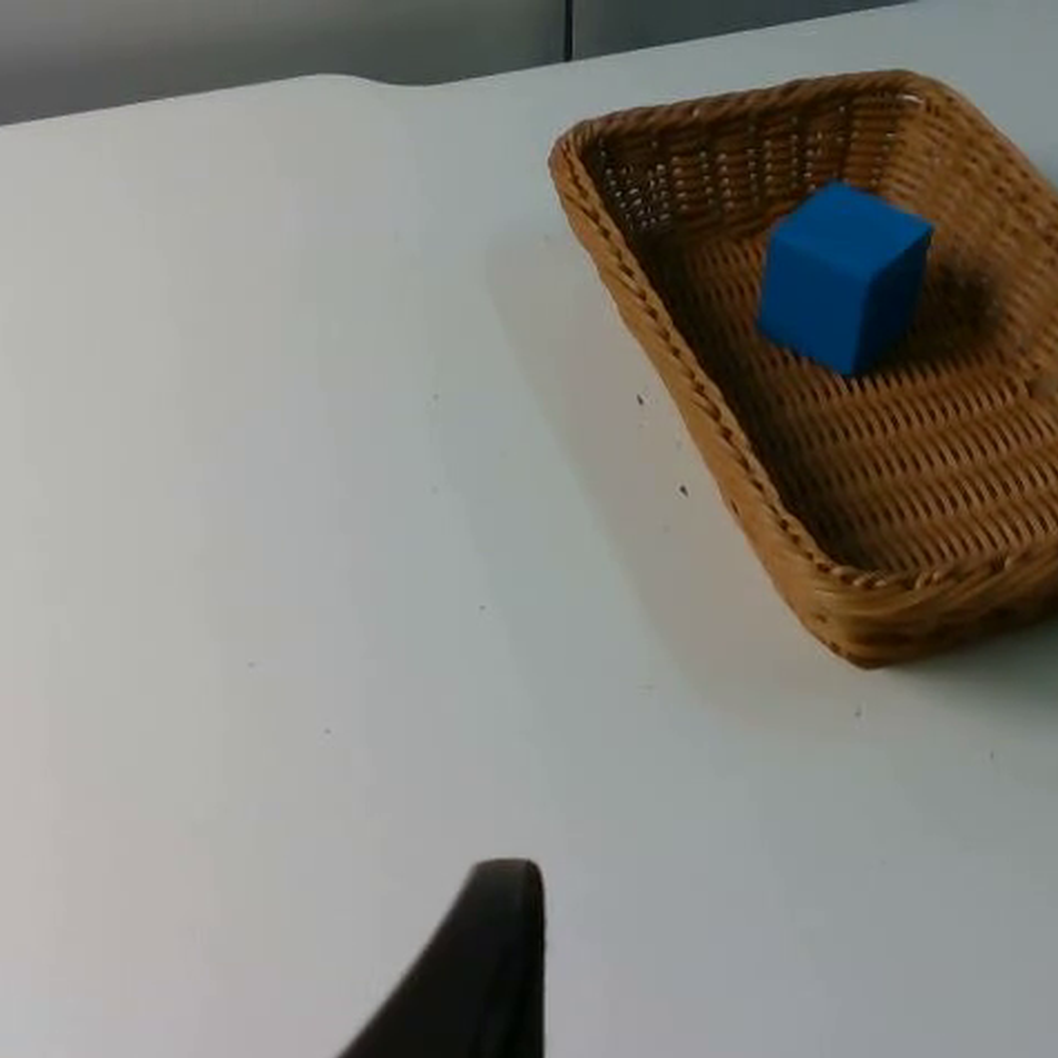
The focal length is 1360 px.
Input: After a pan to centre the cube near (843, 272) that goes twice as far as needed, on which side of centre does the cube near (843, 272) end up, left or right?
Output: left
Input: From one position equally far from both, which of the basket near (671, 381) or the cube near (843, 272) would still fit entirely in the frame at a tighter zoom?
Output: the cube
Input: Would a person facing the camera need to reach to their right to get the cube near (843, 272)?
Output: no
